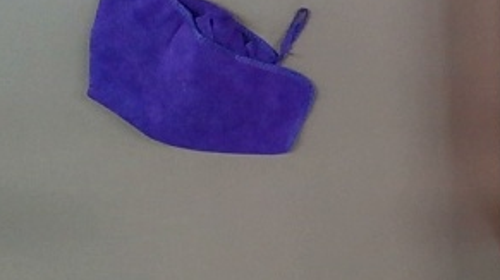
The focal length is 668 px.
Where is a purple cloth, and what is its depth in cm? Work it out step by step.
Location: (196, 72)
Edge pixels: (97, 10), (309, 113)
Size in pixels = sqrt((309 - 97)^2 + (113 - 10)^2) = 236 px
Actual size: about 19.6 cm
Depth = focal length * actual size / size in pixels = 668 * 19.6 / 236 = 55.5 cm
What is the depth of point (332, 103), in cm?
58.4
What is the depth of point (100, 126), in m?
0.582
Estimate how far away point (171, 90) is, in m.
0.549
